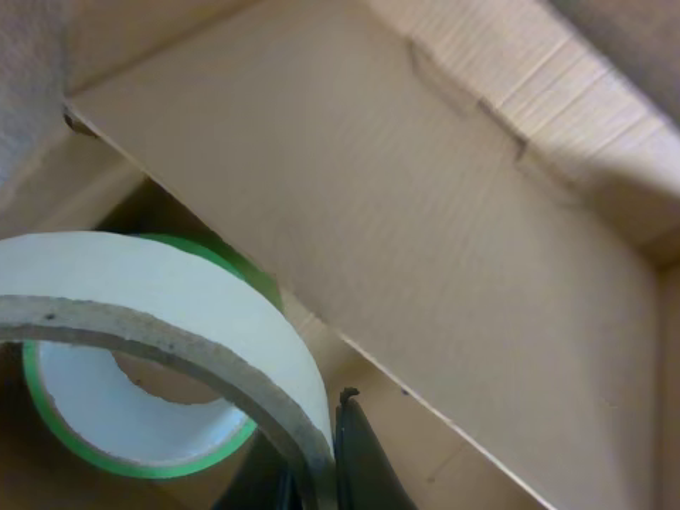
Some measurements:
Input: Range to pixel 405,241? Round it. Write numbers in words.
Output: fourteen centimetres
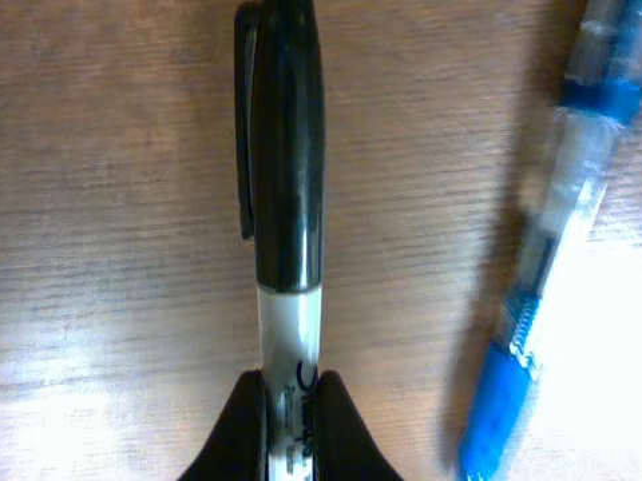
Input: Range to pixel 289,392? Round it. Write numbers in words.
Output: eight centimetres
